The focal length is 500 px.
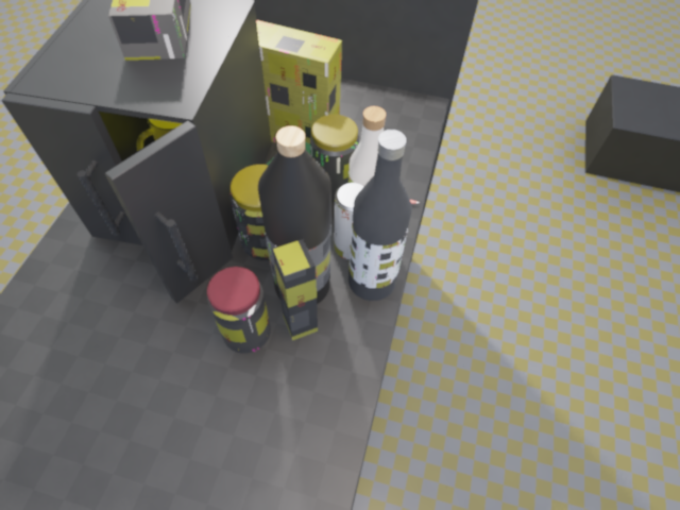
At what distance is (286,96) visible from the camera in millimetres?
862

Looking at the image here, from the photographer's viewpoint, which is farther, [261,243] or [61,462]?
[261,243]

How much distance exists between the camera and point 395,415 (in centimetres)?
147.7

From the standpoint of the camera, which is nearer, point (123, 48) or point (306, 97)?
point (123, 48)

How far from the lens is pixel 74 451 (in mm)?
649

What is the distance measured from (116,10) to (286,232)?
33.5 centimetres

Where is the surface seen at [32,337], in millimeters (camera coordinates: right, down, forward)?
(-450, 121, 734)

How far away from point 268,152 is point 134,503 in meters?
0.610

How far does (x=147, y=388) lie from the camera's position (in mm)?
696

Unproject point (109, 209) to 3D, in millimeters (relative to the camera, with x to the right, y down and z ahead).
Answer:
(-346, -68, 754)

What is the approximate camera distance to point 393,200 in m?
0.605

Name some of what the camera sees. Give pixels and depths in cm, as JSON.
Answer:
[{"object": "jar", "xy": [334, 147], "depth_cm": 77.7}, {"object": "box", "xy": [151, 28], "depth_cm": 61.3}, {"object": "bottle", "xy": [298, 205], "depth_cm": 57.2}]

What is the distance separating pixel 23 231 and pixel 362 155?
5.278 feet

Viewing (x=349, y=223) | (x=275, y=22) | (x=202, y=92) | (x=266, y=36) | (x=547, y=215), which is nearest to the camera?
(x=202, y=92)

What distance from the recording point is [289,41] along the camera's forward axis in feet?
2.642

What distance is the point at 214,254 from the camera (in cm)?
76.6

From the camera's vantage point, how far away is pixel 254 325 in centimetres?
66.5

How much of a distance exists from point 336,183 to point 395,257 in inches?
8.28
